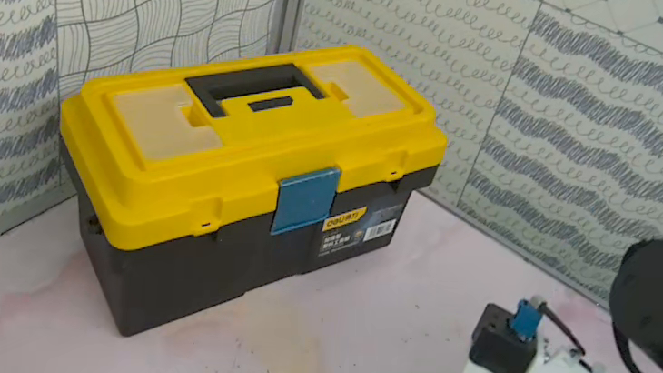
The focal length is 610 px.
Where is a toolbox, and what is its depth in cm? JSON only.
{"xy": [251, 171], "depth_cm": 51.7}
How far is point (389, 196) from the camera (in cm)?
64.8
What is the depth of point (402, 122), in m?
0.60
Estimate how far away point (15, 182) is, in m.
0.67
